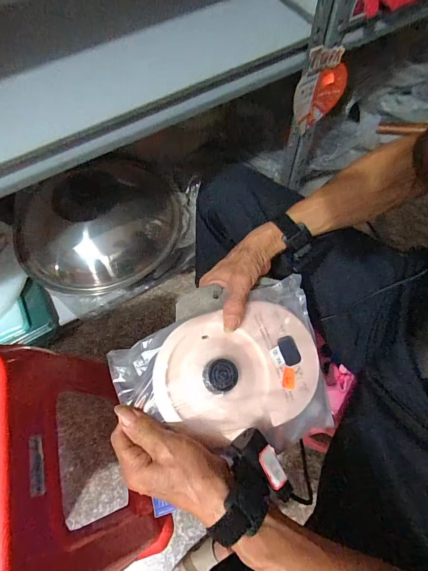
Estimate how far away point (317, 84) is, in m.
0.64
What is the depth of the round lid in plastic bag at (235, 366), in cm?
37.6
